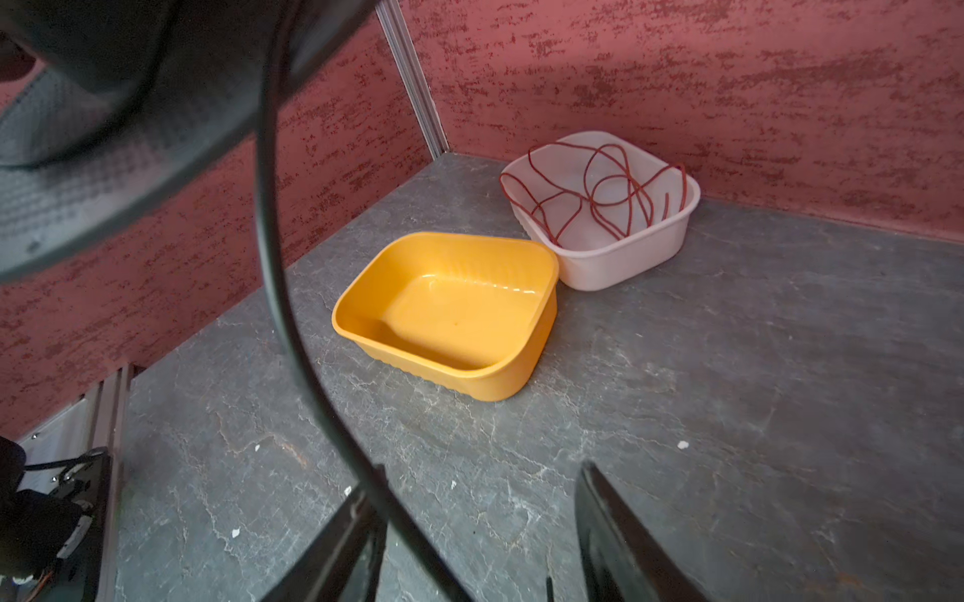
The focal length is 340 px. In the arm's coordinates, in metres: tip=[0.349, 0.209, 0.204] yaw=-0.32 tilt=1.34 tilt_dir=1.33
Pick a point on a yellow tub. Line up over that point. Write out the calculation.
Yellow tub: at (496, 385)
Where the gripper would land: below the picture
Offset right in the picture ≈ -0.023 m
Offset up in the picture ≈ 0.131 m
Picture right, in the arm's axes = (cos(yaw), sin(yaw)) = (cos(-0.32), sin(-0.32)) = (0.949, -0.315)
Picture up, in the arm's axes = (-sin(yaw), cos(yaw)) = (0.315, 0.949)
Move = offset right * picture right + offset up * picture up = -0.023 * (0.949, -0.315) + 0.131 * (0.315, 0.949) = (0.019, 0.132) m
Target = tip + move = (0.349, 0.209) + (0.019, 0.132) = (0.368, 0.341) m
Length of the move = sqrt(0.019^2 + 0.132^2) = 0.133 m
Lined up before moving (within 0.02 m)? 0.133 >= 0.02, so no
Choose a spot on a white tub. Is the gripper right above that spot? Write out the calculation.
White tub: at (616, 265)
Where the gripper would land: below the picture
Offset right in the picture ≈ 0.106 m
Offset up in the picture ≈ 0.234 m
Picture right, in the arm's axes = (cos(yaw), sin(yaw)) = (cos(-0.32), sin(-0.32)) = (0.949, -0.315)
Picture up, in the arm's axes = (-sin(yaw), cos(yaw)) = (0.315, 0.949)
Move = offset right * picture right + offset up * picture up = 0.106 * (0.949, -0.315) + 0.234 * (0.315, 0.949) = (0.174, 0.189) m
Target = tip + move = (0.349, 0.209) + (0.174, 0.189) = (0.523, 0.398) m
Length of the move = sqrt(0.174^2 + 0.189^2) = 0.257 m
Lined up (within 0.02 m)? 0.257 >= 0.02, so no
